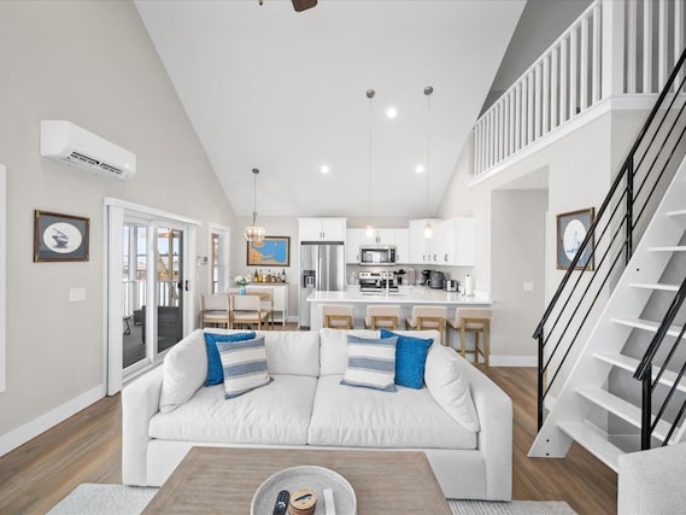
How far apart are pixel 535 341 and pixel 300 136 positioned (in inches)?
176

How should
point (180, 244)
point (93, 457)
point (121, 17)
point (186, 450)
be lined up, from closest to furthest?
point (186, 450) < point (93, 457) < point (121, 17) < point (180, 244)

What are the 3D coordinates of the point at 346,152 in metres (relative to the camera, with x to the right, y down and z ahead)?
(0.05, -1.73, 6.24)

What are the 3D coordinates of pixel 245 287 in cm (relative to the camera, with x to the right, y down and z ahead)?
(-176, 54, 668)

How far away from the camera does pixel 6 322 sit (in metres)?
2.58

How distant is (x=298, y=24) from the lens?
437 centimetres

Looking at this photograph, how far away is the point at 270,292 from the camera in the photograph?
7.29m

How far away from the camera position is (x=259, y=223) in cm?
793

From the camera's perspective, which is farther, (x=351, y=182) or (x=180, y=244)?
(x=351, y=182)

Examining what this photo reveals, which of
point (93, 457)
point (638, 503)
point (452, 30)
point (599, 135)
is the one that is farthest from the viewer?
point (452, 30)

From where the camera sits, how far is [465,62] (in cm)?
492

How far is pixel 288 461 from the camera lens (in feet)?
5.70

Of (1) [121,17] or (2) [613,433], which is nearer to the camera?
(2) [613,433]

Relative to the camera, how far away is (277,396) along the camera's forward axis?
2481 millimetres

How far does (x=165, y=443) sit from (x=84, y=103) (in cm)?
299

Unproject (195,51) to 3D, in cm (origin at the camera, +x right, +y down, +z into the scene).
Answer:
(-182, -255, 460)

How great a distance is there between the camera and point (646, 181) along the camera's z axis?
288 cm

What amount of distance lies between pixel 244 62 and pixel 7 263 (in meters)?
3.52

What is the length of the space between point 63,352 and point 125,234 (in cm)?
153

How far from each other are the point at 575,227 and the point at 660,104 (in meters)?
1.06

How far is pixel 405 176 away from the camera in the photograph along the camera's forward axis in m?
6.78

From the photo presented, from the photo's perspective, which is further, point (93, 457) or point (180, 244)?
point (180, 244)

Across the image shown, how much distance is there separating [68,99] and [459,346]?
514 centimetres
